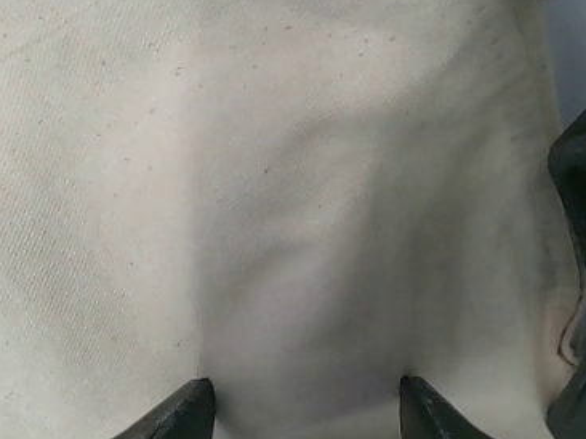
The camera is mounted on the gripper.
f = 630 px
- So is pixel (109, 425) further from the camera than 6.9 centimetres, would you say? Return a boolean.
= True
- depth of the cloth located at (141, 132)
[cm]
= 13.5
- Would you say pixel (556, 32) lies more than 9.6 centimetres from where the camera is? Return a boolean.
= True
- What's the depth to pixel (29, 193) (cm)?
= 13.3
- Please report the distance between the lens and pixel (74, 0). [cm]
= 12.5
- What is the direct line distance between the cloth located at (141, 132) and pixel (109, 425) (cm)?
= 6.9
- In this picture, how far from the camera is pixel (581, 13) (cm)?
= 16.3
